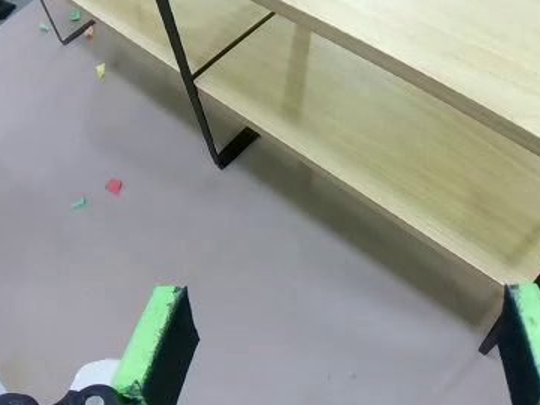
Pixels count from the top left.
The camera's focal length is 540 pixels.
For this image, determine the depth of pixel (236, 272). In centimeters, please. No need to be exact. Depth: 63 cm.
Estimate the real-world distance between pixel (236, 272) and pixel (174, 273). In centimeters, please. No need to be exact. roughly 7 cm
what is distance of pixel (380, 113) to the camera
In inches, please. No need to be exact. 20 in.
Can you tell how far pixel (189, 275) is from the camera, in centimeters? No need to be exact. Maybe 63 cm.
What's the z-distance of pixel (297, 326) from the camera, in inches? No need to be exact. 23 in, roughly.
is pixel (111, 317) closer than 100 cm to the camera Yes.
